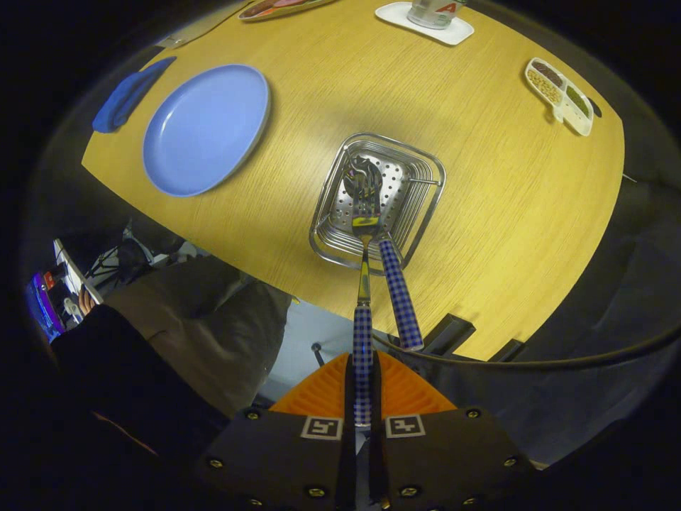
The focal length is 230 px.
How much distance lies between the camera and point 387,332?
312mm

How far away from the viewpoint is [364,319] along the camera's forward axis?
13.7 centimetres

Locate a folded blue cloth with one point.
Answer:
[128,92]

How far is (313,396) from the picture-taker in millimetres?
86

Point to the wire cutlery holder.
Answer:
(426, 195)

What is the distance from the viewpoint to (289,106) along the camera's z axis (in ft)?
0.685

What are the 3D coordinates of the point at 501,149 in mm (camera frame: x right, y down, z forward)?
(186, -150, 200)

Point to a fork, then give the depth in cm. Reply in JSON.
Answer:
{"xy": [364, 298], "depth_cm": 14.7}

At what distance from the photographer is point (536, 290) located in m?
0.264

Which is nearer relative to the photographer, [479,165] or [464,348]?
[479,165]

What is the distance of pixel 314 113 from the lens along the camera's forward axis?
21.2 cm

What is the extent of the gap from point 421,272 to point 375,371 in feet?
0.609

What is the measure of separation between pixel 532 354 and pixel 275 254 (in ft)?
1.625

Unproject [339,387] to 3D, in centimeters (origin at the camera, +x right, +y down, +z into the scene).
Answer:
(-0.2, 7.2, 9.5)

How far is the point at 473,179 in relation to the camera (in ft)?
0.723

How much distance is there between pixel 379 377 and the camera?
102 millimetres

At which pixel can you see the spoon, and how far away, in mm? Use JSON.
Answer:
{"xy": [399, 294], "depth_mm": 144}

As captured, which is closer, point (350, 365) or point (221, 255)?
point (350, 365)

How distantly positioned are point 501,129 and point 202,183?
1.217 feet

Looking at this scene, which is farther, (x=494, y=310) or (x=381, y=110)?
(x=494, y=310)

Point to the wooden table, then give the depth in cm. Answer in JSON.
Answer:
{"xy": [515, 213], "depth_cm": 22.7}

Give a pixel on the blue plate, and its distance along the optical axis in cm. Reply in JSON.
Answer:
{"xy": [206, 128], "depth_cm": 21.4}

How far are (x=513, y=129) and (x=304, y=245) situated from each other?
0.315m
